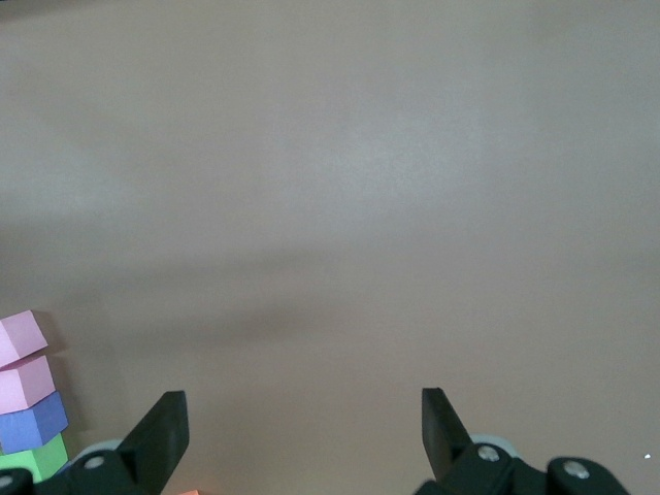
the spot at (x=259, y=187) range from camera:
61cm
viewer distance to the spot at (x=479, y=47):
58cm
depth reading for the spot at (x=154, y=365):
64cm
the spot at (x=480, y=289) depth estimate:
63cm
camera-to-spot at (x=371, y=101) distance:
59cm
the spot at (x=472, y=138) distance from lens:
60cm
